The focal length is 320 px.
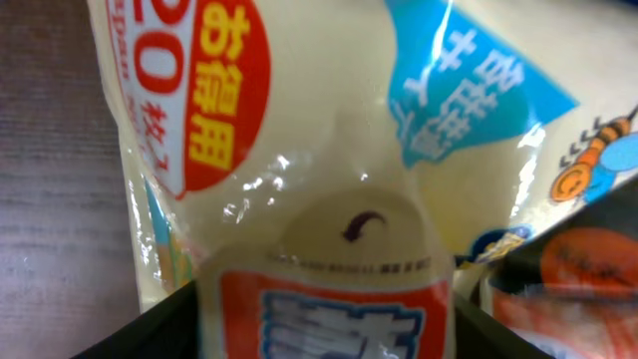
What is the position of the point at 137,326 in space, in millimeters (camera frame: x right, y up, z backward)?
(-36, -30, -65)

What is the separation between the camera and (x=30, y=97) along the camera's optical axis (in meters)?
0.085

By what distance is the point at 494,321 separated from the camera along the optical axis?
0.224 feet

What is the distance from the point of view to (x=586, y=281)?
7.1 cm

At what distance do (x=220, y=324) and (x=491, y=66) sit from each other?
0.076 m

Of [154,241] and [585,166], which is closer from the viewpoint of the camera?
[585,166]

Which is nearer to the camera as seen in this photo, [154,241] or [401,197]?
[401,197]

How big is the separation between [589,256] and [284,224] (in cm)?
6.8

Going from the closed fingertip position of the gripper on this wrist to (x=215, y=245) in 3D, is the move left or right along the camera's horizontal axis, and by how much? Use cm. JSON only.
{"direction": "left", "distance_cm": 2.2}

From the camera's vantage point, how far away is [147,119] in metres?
0.066

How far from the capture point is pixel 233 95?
0.204 feet

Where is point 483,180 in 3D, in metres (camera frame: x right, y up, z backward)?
(0.037, -0.001, -0.071)

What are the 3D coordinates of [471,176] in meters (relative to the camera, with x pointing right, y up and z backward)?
(0.034, 0.001, -0.072)

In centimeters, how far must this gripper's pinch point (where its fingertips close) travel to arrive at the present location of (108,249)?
6.6

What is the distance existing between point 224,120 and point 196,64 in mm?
11

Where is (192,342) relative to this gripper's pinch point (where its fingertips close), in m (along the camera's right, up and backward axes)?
(-0.031, -0.007, 0.013)

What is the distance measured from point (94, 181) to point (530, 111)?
0.369 ft

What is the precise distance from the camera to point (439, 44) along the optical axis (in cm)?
6.0

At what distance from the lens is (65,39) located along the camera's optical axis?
80 mm

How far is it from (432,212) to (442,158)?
13 mm

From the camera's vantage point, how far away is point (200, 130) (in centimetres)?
6.5

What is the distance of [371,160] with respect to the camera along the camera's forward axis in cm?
6.9
